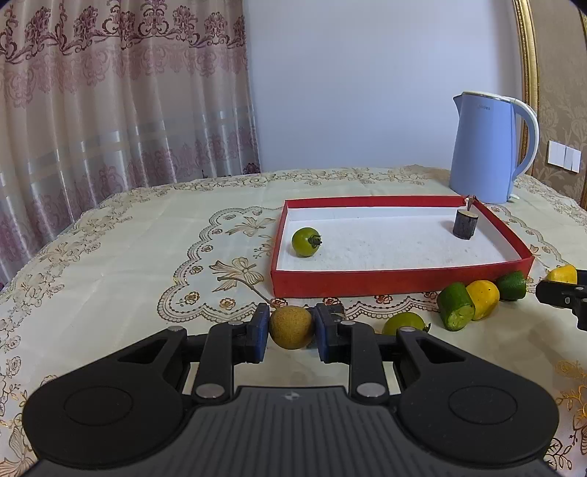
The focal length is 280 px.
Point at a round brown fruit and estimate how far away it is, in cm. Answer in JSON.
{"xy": [291, 327], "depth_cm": 12.5}
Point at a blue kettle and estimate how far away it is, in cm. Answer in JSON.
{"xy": [488, 150], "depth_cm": 42.4}
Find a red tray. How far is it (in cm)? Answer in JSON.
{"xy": [400, 283], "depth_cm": 25.1}
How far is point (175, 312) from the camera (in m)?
0.261
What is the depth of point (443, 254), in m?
0.314
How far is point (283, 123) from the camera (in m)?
1.256
